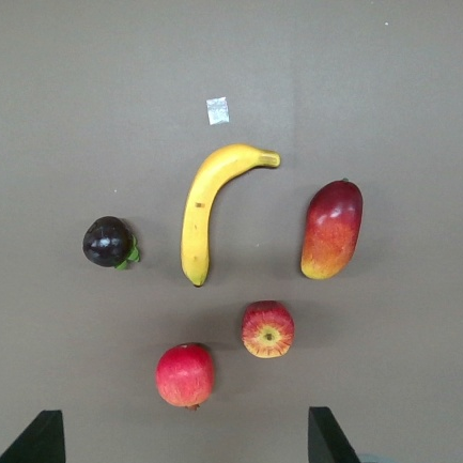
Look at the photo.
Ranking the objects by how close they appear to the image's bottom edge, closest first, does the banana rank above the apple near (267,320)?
No.

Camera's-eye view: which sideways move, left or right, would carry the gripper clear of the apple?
Left.

